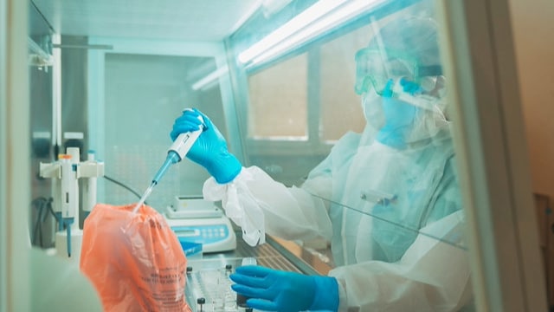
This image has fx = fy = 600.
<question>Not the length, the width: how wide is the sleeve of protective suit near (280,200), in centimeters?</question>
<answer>19.1 centimeters</answer>
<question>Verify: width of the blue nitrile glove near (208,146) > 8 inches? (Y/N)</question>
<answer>N</answer>
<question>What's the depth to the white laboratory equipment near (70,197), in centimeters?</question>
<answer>143.3 centimeters</answer>
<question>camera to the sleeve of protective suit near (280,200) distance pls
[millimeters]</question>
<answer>1487 millimeters</answer>
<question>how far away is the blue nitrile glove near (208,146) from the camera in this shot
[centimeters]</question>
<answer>147.2 centimeters</answer>
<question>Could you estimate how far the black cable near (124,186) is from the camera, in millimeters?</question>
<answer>1785 millimeters</answer>
